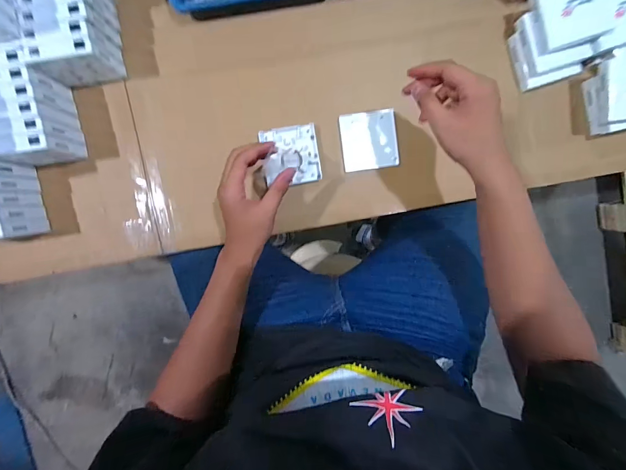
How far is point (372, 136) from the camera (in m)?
0.507
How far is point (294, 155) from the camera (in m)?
0.511
